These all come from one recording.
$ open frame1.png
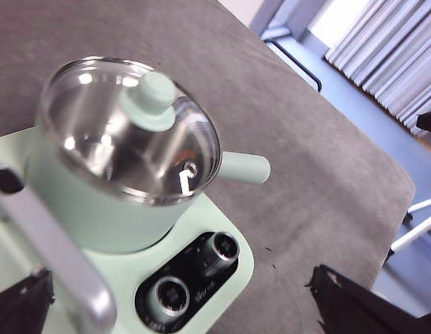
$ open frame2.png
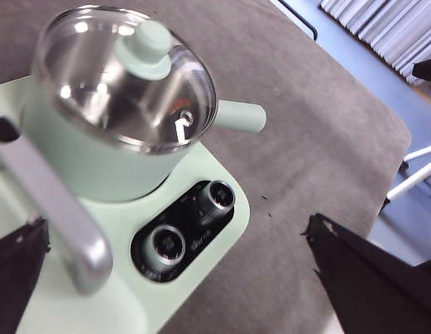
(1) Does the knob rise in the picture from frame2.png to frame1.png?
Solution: No
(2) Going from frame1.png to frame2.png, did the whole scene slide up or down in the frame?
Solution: Up
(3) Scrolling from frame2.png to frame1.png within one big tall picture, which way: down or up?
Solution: Up
